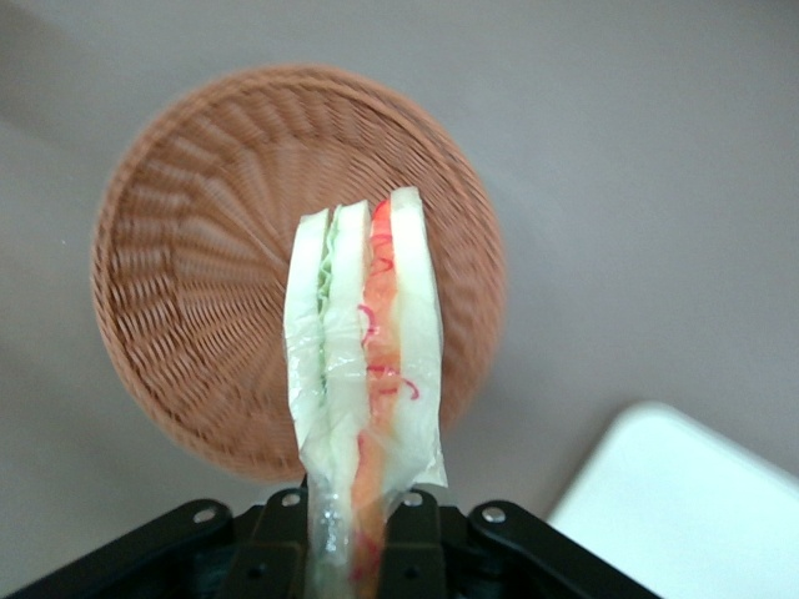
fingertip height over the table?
8.9 inches.
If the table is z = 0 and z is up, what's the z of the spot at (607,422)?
0.0 inches.
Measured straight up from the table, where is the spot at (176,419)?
1.9 inches.
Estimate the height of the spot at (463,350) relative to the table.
1.8 inches.
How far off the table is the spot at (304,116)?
1.2 inches.
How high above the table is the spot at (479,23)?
0.0 inches.
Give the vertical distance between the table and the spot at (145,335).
1.4 inches.
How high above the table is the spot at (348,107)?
1.7 inches.
